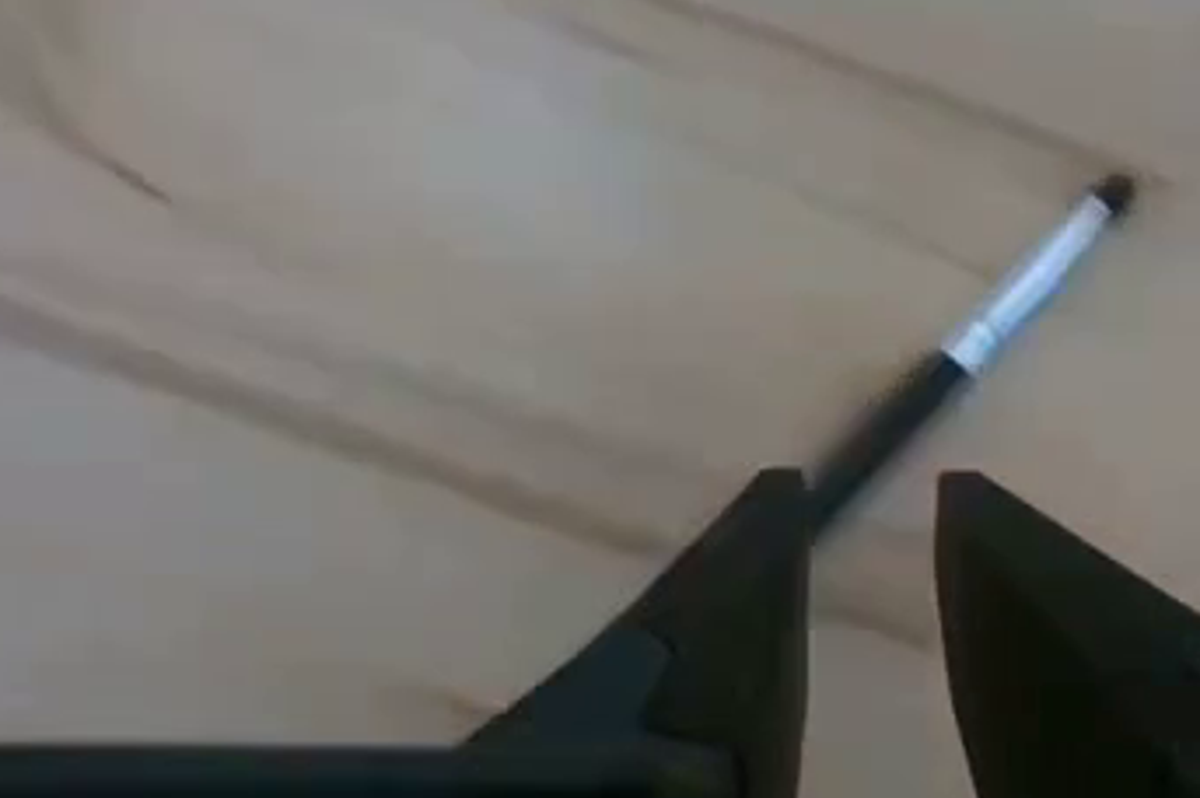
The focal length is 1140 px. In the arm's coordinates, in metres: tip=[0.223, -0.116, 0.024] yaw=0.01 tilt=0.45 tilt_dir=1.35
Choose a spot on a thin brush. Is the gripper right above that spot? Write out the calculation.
Thin brush: pixel (988, 334)
Where the gripper would land: (808, 478)
Gap right in the image ~ 0.025 m
Gap up in the image ~ 0.020 m
Image right, in the arm's axes = (cos(yaw), sin(yaw)) = (cos(0.01), sin(0.01)) = (1.000, 0.010)
Image up, in the arm's axes = (-sin(yaw), cos(yaw)) = (-0.010, 1.000)
Move = gap right * image right + gap up * image up = 0.025 * (1.000, 0.010) + 0.020 * (-0.010, 1.000) = (0.025, 0.020) m
New position = tip + move = (0.223, -0.116) + (0.025, 0.020) = (0.248, -0.096) m
Distance to move = sqrt(0.025**2 + 0.020**2) = 0.032 m
Lined up (within 0.02 m)? 0.032 >= 0.02, so no
